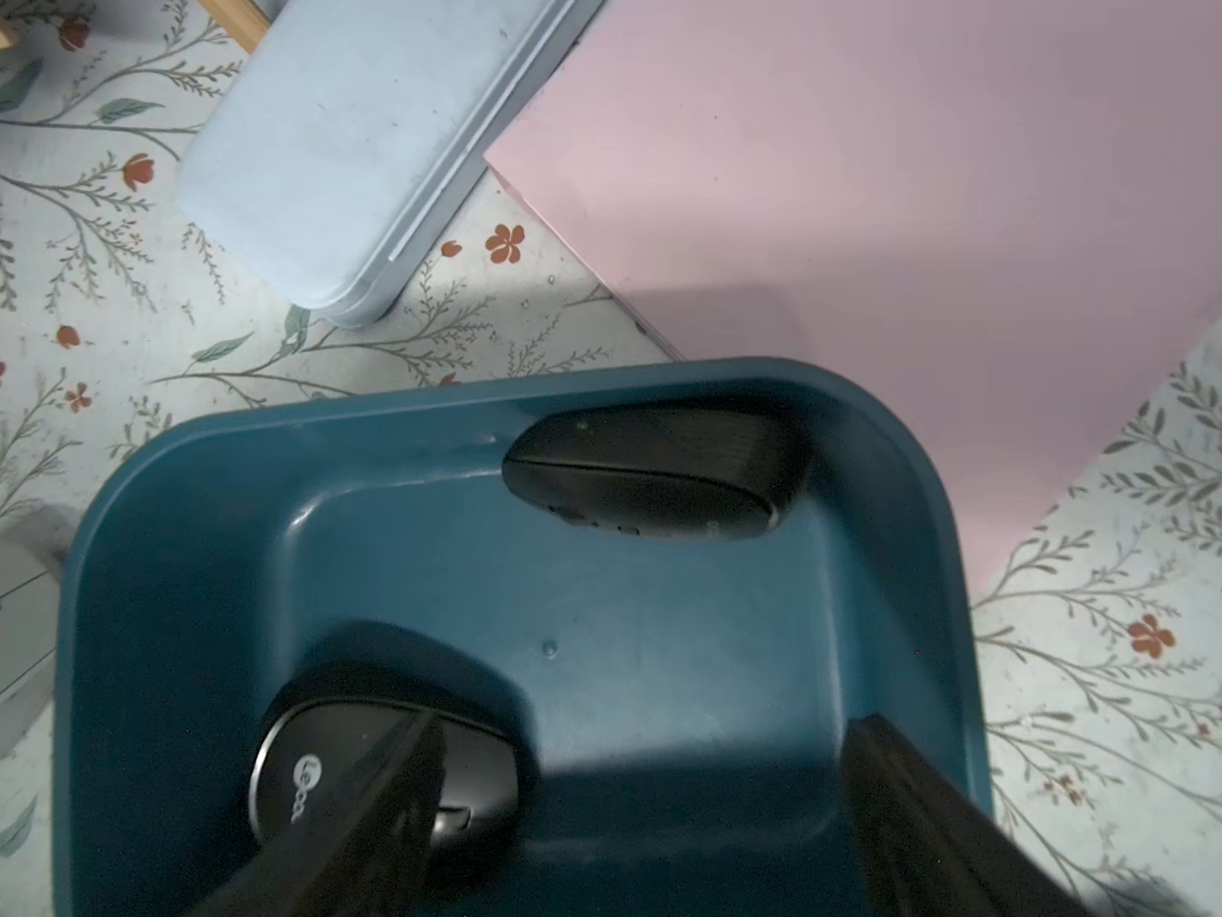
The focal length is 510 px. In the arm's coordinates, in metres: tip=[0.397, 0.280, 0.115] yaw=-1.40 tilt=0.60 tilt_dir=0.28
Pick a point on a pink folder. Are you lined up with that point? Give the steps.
Pink folder: pixel (968, 202)
Spot straight below the gripper: (670, 630)
Error right in the picture ≈ 0.111 m
Error up in the picture ≈ 0.149 m
Picture right, in the arm's axes = (cos(yaw), sin(yaw)) = (cos(-1.40), sin(-1.40)) = (0.170, -0.985)
Picture up, in the arm's axes = (-sin(yaw), cos(yaw)) = (0.985, 0.170)
Move = error right * picture right + error up * picture up = 0.111 * (0.170, -0.985) + 0.149 * (0.985, 0.170) = (0.166, -0.084) m
Target = tip + move = (0.397, 0.280) + (0.166, -0.084) = (0.563, 0.196) m
Length of the move = sqrt(0.166^2 + (-0.084)^2) = 0.186 m
Lined up (within 0.02 m)? 0.186 >= 0.02, so no
